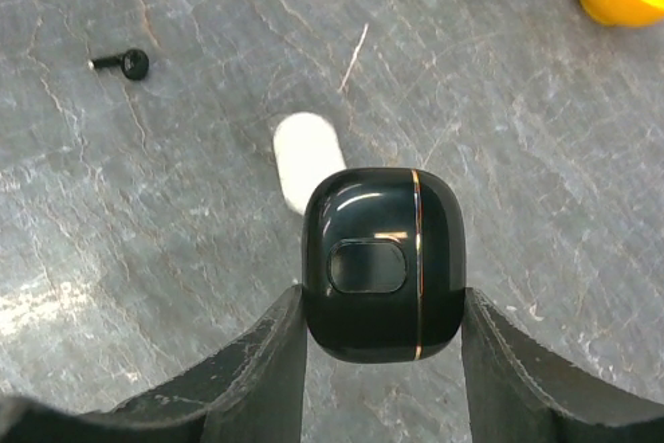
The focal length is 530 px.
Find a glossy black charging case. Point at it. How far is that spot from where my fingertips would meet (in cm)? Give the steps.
Where the fingertips would meet: at (387, 305), depth ≈ 14.9 cm
Glossy black charging case: at (384, 243), depth ≈ 13.3 cm
Ahead = object depth - fingertip depth = 13.3 - 14.9 = -1.6 cm
Right of the fingertips ≈ -0.1 cm
Down from the fingertips ≈ -1.8 cm
Straight-line distance = √(ahead² + right² + down²) = √((-1.6)² + (-0.1)² + (-1.8)²) = 2.4 cm
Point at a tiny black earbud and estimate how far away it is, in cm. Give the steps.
Position in the image: (133, 59)
Edge pixels: (90, 64), (148, 64)
Apparent size = 148 - 90 = 58 px
Physical size ≈ 3.2 cm
Distance = focal length × physical size / apparent size = 530 × 3.2 / 58 = 29.2 cm
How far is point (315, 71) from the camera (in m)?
0.36
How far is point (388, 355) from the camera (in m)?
0.14
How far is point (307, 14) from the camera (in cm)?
37.6
